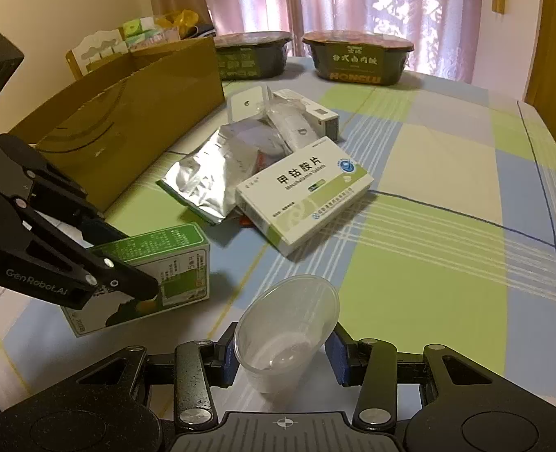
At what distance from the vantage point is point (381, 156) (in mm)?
355

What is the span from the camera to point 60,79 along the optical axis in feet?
4.218

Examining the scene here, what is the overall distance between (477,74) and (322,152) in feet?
4.117

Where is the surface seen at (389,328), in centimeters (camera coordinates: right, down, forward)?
(8.3, 7.5, 20.6)

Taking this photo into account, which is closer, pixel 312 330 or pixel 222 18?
pixel 312 330

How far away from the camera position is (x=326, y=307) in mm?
128

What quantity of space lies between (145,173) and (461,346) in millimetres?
411

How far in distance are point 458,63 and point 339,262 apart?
4.754 ft

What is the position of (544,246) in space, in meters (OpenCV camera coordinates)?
(0.286, 0.014, 0.233)

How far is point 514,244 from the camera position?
24.1cm

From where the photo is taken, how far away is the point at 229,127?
1.010ft

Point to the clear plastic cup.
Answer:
(285,336)

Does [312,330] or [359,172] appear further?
[359,172]

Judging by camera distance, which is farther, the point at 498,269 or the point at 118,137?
the point at 118,137

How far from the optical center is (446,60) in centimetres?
115.4

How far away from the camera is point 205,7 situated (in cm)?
141.4

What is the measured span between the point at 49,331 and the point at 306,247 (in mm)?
268

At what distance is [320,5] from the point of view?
3.997ft
